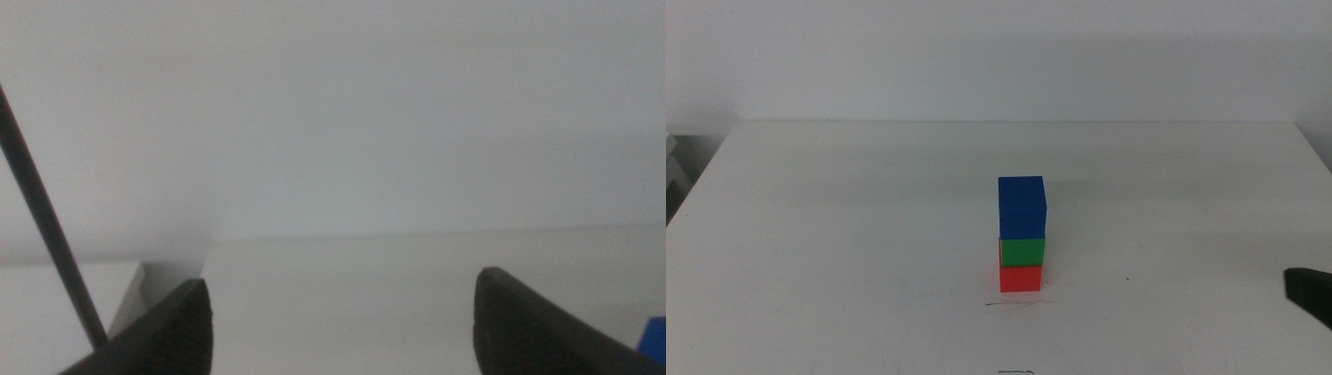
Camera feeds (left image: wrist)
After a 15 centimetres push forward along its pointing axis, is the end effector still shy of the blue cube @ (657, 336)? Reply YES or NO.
YES

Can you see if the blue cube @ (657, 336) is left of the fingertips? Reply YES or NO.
NO

